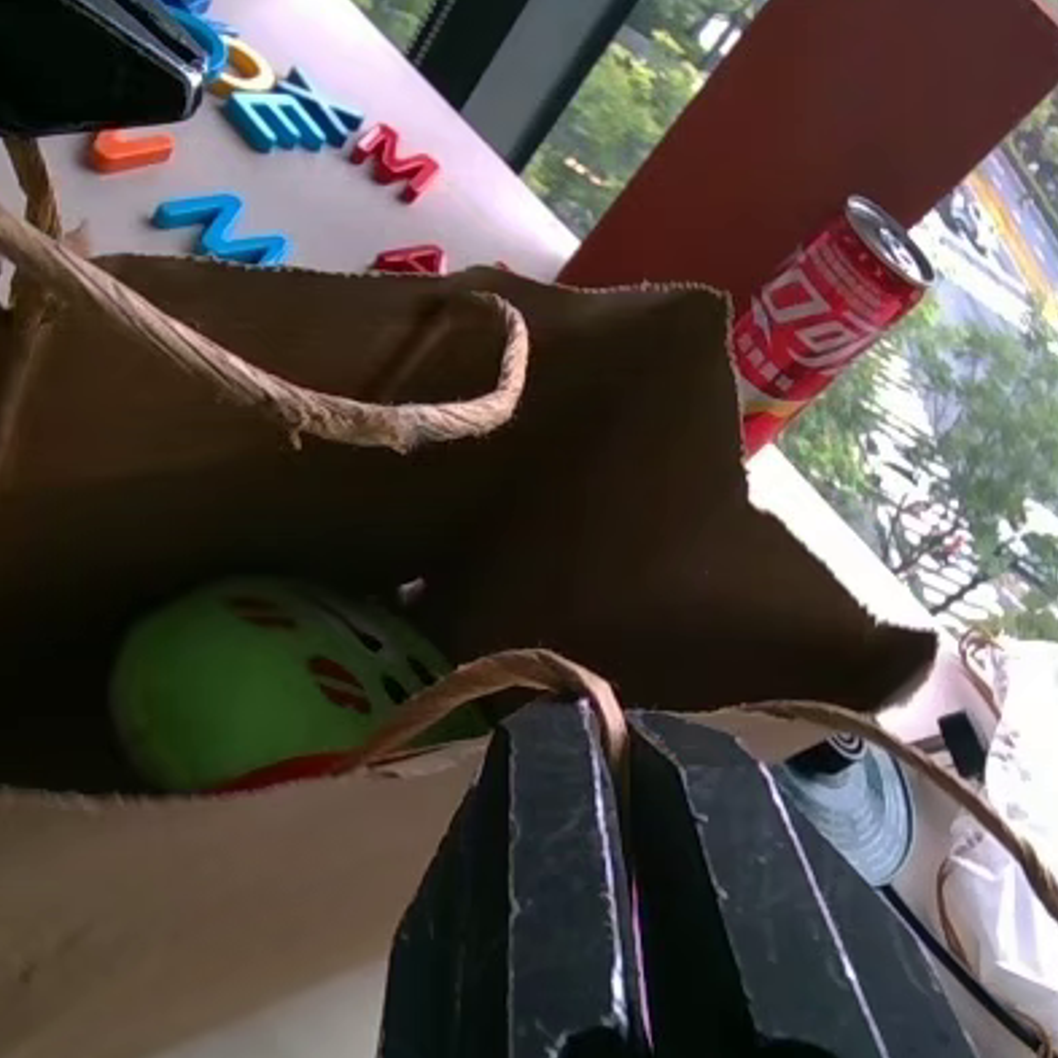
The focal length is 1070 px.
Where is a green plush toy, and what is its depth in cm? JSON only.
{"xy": [251, 682], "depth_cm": 22.9}
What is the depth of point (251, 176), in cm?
48.8
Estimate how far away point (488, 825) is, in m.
0.07
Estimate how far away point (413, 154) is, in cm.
60.2
